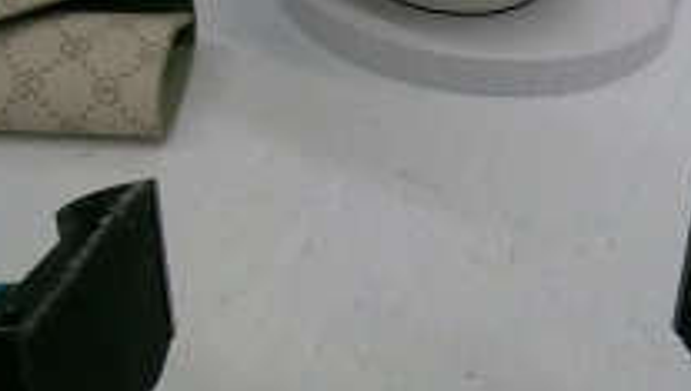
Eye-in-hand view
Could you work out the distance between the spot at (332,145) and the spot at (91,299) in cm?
Roughly 15.7 centimetres.
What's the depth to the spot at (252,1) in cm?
Roughly 30.4 centimetres.
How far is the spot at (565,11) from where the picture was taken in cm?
Roughly 28.2 centimetres.
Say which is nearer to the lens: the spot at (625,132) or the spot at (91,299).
The spot at (91,299).
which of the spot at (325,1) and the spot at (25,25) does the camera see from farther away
The spot at (325,1).
